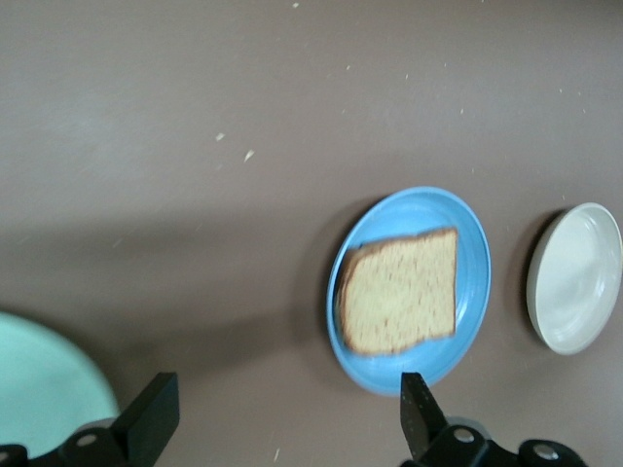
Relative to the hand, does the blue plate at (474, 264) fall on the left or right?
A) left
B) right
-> B) right
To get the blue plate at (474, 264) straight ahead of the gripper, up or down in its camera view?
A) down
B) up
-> B) up
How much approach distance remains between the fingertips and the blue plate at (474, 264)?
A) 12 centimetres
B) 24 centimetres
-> B) 24 centimetres
